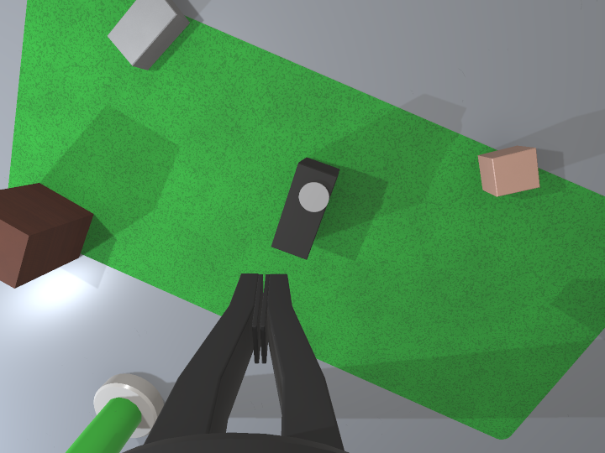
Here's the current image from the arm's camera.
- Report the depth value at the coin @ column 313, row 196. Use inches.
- roughly 10.8 inches
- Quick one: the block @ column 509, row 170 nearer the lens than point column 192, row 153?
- yes
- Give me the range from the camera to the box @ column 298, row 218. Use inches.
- roughly 11.2 inches
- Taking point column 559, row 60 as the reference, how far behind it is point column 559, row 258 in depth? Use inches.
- roughly 1.8 inches
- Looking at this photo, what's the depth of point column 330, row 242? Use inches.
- roughly 13.5 inches
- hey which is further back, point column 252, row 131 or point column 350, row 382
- point column 350, row 382
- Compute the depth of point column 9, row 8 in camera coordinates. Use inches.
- roughly 12.7 inches
